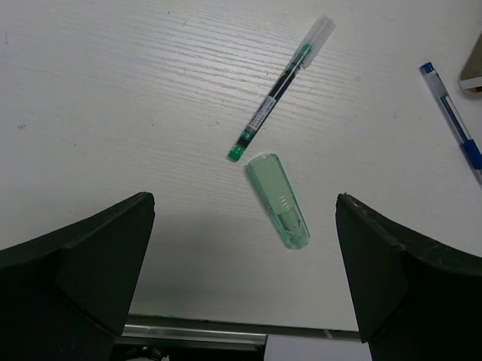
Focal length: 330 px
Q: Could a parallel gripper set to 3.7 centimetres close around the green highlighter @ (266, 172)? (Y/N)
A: Y
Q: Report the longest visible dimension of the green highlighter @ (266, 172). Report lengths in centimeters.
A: 8.7
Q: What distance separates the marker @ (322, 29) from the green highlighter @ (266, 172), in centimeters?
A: 12.9
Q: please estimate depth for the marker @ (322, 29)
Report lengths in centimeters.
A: 27.5
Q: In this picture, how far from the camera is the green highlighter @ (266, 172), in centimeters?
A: 26.4
